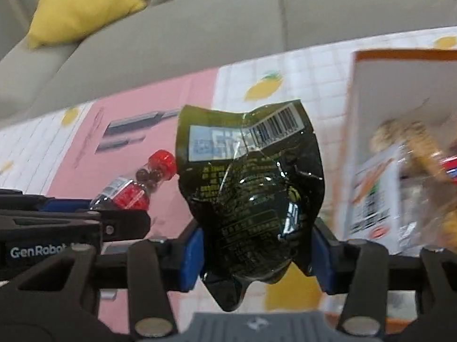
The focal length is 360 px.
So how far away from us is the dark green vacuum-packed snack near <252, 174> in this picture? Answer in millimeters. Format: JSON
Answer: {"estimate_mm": 130}
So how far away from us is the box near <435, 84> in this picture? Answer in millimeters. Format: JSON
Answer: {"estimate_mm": 382}
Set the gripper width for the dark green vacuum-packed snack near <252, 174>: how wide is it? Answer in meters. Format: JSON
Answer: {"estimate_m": 0.050}
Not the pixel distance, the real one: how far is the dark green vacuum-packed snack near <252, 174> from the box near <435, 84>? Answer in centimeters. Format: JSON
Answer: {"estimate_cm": 33.9}
